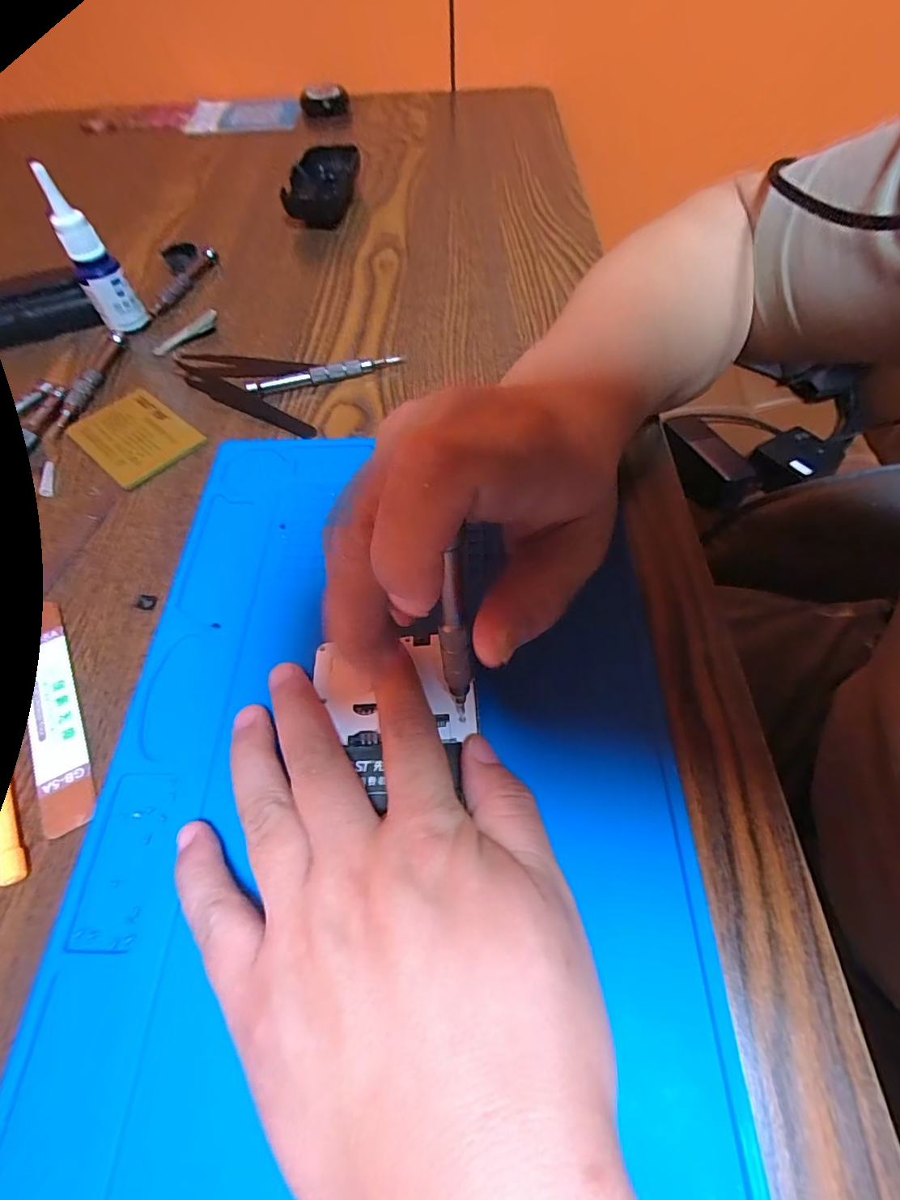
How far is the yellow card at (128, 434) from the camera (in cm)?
30.9
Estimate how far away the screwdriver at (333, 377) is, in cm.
33.1
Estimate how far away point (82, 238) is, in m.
0.324
